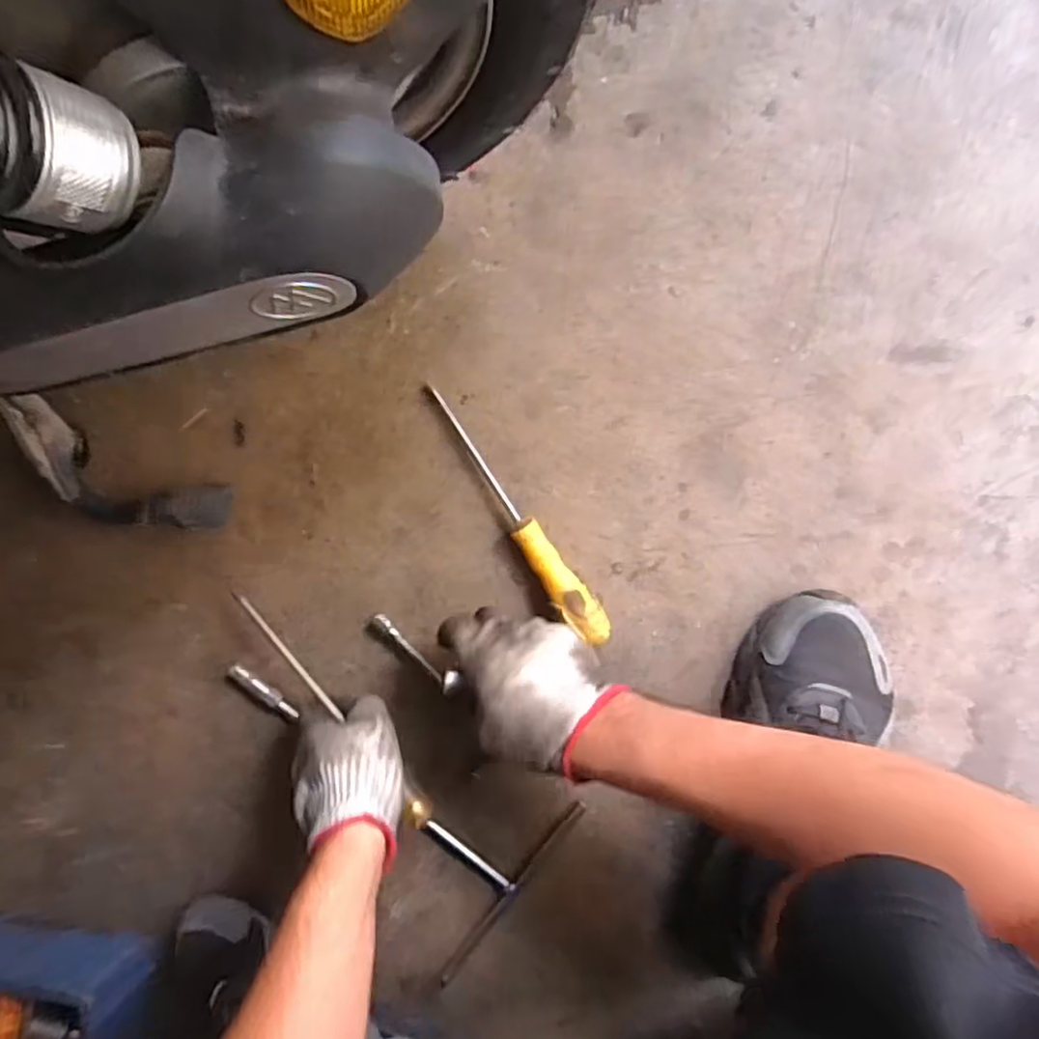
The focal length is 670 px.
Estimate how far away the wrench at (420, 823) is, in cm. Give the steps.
Opposite edges: (233, 664), (453, 980)
True size across the view ~ 32.8 cm
Size in pixels = sqrt((453 - 233)**2 + (980 - 664)**2) = 385 px
Distance from the camera = focal length * true size / size in pixels = 670 * 32.8 / 385 = 57.1 cm
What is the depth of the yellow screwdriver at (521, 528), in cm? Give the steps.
Opposite edges: (421, 390), (610, 638)
True size across the view ~ 24.8 cm
Size in pixels = sqrt((610 - 421)**2 + (638 - 390)**2) = 312 px
Distance from the camera = focal length * true size / size in pixels = 670 * 24.8 / 312 = 53.3 cm
